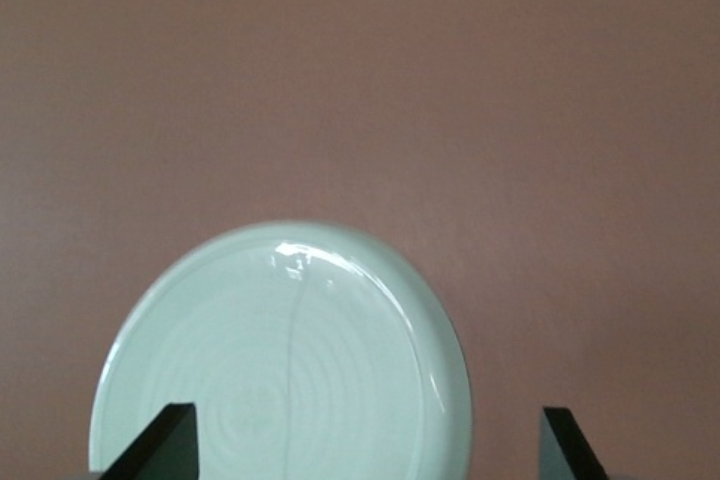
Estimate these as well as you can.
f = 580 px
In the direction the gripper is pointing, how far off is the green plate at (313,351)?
approximately 9.3 centimetres
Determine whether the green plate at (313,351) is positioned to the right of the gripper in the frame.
no
